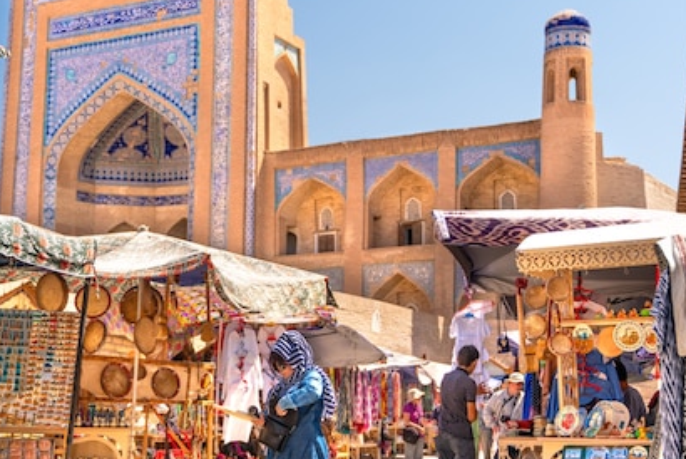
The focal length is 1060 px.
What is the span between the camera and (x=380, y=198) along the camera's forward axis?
85.4 feet

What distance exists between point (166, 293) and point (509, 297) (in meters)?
3.16

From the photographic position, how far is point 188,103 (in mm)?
25736

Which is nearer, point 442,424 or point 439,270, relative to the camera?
point 442,424

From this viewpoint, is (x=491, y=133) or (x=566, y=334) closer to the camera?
(x=566, y=334)

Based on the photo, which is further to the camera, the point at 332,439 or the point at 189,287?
the point at 332,439

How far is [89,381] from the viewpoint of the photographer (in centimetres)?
740

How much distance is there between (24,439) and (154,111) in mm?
20670

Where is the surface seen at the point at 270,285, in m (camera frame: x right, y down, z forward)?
(-0.59, 0.46, 8.62)

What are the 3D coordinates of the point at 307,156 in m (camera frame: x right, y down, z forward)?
(-0.86, -1.75, 25.35)

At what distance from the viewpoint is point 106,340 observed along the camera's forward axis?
8167mm

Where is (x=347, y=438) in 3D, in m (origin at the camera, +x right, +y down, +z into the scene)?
(0.06, 2.78, 14.08)

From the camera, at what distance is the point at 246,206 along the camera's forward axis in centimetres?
2505

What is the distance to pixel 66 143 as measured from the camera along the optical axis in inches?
1059

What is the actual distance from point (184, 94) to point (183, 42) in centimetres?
130

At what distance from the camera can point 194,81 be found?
25715mm

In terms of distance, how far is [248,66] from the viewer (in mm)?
25193

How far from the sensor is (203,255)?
25.3 ft

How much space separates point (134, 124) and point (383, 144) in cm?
787

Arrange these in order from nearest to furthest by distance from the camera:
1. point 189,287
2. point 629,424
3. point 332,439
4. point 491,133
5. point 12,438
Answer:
point 629,424 → point 12,438 → point 189,287 → point 332,439 → point 491,133

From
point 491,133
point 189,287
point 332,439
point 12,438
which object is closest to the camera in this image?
point 12,438

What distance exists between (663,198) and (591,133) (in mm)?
3626

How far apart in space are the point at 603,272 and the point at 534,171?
15.6 meters
